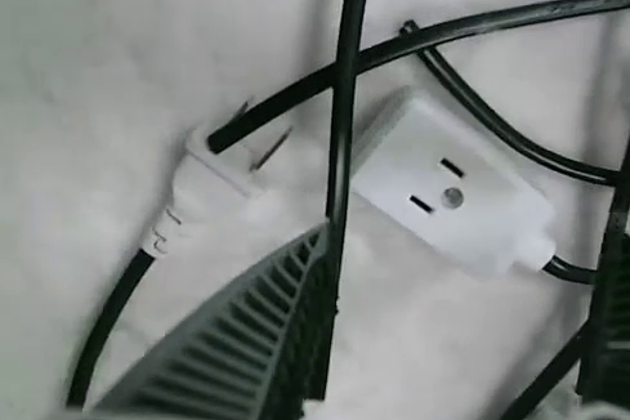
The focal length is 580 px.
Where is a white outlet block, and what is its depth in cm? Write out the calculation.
Position in the image: (427, 168)
Opposite edges: (369, 127), (550, 257)
Size in the image = sqrt((550 - 369)**2 + (257 - 127)**2) = 223 px
True size ~ 6.0 cm
Depth = focal length * true size / size in the image = 580 * 6.0 / 223 = 15.6 cm
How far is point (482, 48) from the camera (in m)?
0.155
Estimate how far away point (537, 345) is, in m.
0.180
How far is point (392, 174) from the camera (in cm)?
14.5
